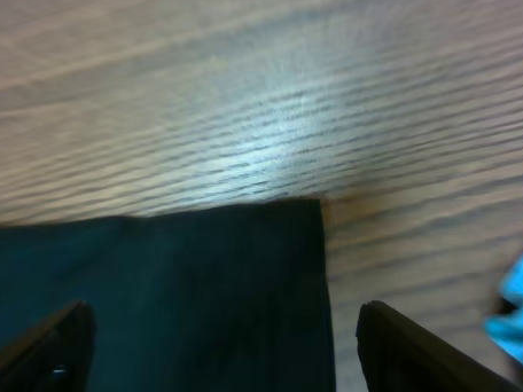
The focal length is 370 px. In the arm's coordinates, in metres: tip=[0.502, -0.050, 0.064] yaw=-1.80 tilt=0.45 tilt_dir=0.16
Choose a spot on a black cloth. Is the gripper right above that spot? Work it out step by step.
Black cloth: at (201, 284)
Where the gripper would land: (253, 262)
Gap right in the image ≈ -0.024 m
Gap up in the image ≈ -0.011 m
Image right, in the arm's axes = (cos(yaw), sin(yaw)) = (cos(-1.80), sin(-1.80)) = (-0.227, -0.974)
Image up, in the arm's axes = (-sin(yaw), cos(yaw)) = (0.974, -0.227)
Move = gap right × image right + gap up × image up = -0.024 × (-0.227, -0.974) + (-0.011) × (0.974, -0.227) = (-0.005, 0.026) m
New position = tip + move = (0.502, -0.050) + (-0.005, 0.026) = (0.497, -0.024) m
Length of the move = √((-0.005)² + 0.026²) = 0.026 m
Lined up (within 0.02 m)? 0.026 ≥ 0.02, so no
